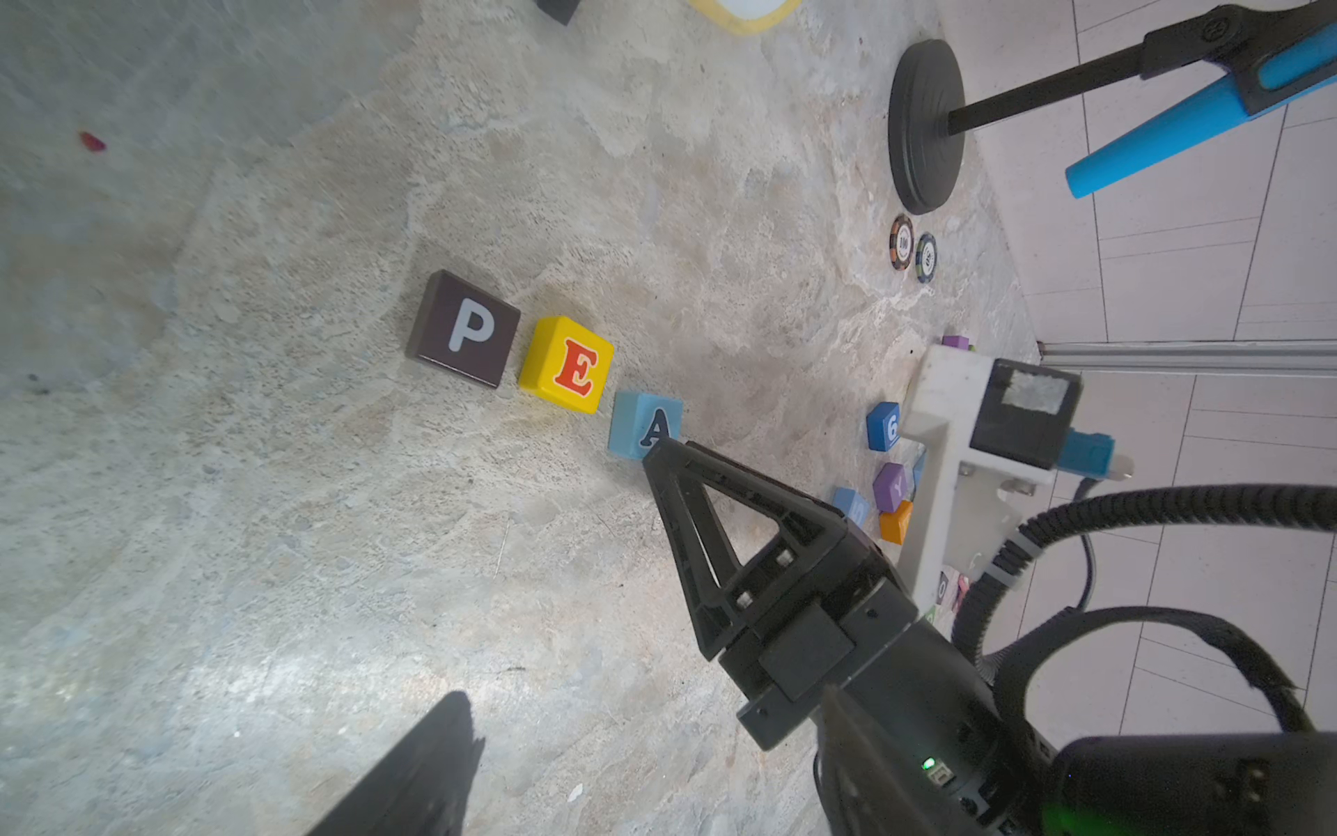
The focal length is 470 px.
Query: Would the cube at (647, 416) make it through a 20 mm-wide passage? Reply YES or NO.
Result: NO
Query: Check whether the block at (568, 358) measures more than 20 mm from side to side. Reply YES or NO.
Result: YES
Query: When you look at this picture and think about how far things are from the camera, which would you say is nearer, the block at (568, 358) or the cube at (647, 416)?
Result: the block
